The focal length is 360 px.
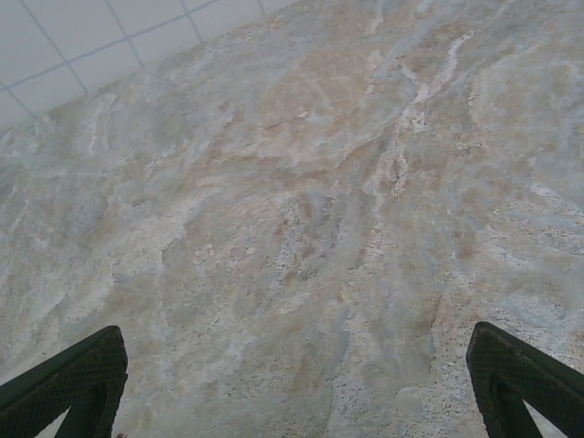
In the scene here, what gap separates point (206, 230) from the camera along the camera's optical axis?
0.228m

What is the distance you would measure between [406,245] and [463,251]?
26mm

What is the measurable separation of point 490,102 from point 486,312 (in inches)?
5.64

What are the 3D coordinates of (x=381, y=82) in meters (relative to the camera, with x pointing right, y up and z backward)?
(0.069, 0.106, -0.270)

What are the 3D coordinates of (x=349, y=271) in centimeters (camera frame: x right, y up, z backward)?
(3.0, -2.5, -18.3)

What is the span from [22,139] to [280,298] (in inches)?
14.97

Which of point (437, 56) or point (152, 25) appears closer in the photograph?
point (437, 56)

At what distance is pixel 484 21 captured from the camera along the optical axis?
0.282 metres

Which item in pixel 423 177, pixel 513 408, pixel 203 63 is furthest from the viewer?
pixel 203 63

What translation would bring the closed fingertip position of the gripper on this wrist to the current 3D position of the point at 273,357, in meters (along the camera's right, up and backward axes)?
(-0.010, -0.030, -0.072)

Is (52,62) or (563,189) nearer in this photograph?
(563,189)

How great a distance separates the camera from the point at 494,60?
9.81 inches

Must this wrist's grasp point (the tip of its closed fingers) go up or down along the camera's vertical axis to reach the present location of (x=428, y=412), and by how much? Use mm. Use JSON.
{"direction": "down", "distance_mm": 41}

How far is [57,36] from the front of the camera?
37.3 centimetres

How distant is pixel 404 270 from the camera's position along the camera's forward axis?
175 mm

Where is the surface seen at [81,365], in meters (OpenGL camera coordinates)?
(-0.045, -0.031, -0.076)

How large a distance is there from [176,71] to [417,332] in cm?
35.7

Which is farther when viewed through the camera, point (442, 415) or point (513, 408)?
point (442, 415)

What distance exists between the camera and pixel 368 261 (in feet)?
0.602

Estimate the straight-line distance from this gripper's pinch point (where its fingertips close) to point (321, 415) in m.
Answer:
0.070

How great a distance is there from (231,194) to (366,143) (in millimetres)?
96

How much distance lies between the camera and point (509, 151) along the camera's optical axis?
19.9 cm

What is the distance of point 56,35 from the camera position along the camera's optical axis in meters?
0.371

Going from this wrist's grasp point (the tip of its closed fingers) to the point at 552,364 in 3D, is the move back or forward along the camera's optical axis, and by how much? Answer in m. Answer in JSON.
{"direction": "back", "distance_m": 0.027}

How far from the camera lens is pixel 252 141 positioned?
0.887ft

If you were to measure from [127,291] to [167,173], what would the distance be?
0.100 metres

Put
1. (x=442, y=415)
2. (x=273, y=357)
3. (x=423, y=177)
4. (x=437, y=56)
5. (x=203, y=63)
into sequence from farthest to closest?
(x=203, y=63) > (x=437, y=56) > (x=423, y=177) > (x=273, y=357) > (x=442, y=415)
